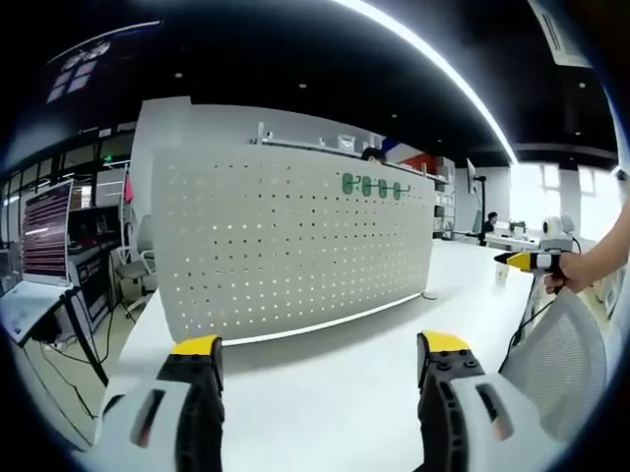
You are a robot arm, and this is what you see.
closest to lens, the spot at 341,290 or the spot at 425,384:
The spot at 425,384
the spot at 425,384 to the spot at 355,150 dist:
304.1 cm
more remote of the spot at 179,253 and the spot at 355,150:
The spot at 355,150
